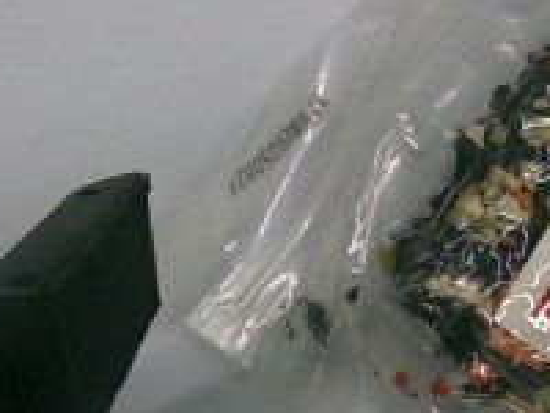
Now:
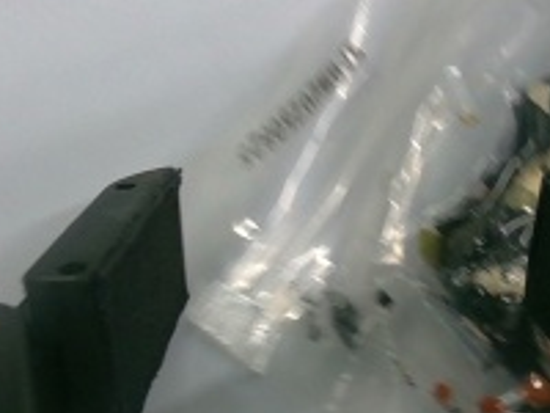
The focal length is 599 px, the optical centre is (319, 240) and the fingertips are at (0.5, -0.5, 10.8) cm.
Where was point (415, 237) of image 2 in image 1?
[375, 249]
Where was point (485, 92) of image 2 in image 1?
[429, 131]
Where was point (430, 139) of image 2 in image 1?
[384, 169]
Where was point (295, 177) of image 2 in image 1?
[272, 205]
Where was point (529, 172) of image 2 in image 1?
[467, 196]
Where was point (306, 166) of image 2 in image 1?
[279, 196]
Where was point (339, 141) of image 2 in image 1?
[309, 174]
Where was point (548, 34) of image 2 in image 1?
[481, 84]
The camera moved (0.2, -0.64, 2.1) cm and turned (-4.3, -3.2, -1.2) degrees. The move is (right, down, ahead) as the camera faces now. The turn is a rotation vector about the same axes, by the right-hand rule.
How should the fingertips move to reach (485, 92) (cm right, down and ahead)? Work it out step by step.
Match in image 1: (429, 131)
Lens distortion: small
With the camera's turn undone = (429, 131) rotated by (4.3, 3.2, 1.2) degrees = (469, 85)
Disparity in x = 469 - 485 = -16 px
Pixels from centre = 469 - 319 = 150 px
Depth = (focal length * move right - pixels from centre * move ahead) / disparity = (599 * 0.2 - 150 * 2.1) / (-16) = (119.8 - 315) / (-16) = -195.2 / (-16) = 12.2 cm
Right of the camera = (x - centre x) * depth / focal length = (485 - 319) * 12.2 / 599 = 3.4 cm
Down from the camera = (y - centre y) * depth / focal length = (92 - 240) * 12.2 / 599 = -3.0 cm
From the fingertips = (right, down, depth) - fingertips = (3.4, -3.0, 12.2) - (0.5, -0.5, 10.8) = (2.9, -2.5, 1.4) cm
Would the fingertips close on that exact spot? no
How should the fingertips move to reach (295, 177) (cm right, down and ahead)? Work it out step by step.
Match in image 1: (272, 205)
Lens distortion: small
With the camera's turn undone = (272, 205) rotated by (4.3, 3.2, 1.2) degrees = (307, 159)
Disparity in y = 159 - 177 = -18 px
Pixels from centre = 159 - 240 = -81 px
Depth = (focal length * move down - pixels from centre * move ahead) / disparity = (599 * (-0.64) - (-81) * 2.1) / (-18) = (-383.36 - (-170.1)) / (-18) = -213.26 / (-18) = 11.8 cm
Right of the camera = (x - centre x) * depth / focal length = (295 - 319) * 11.8 / 599 = -0.5 cm
Down from the camera = (y - centre y) * depth / focal length = (177 - 240) * 11.8 / 599 = -1.2 cm
From the fingertips = (right, down, depth) - fingertips = (-0.5, -1.2, 11.8) - (0.5, -0.5, 10.8) = (-1.0, -0.7, 1.0) cm
Would the fingertips close on that exact spot? maybe
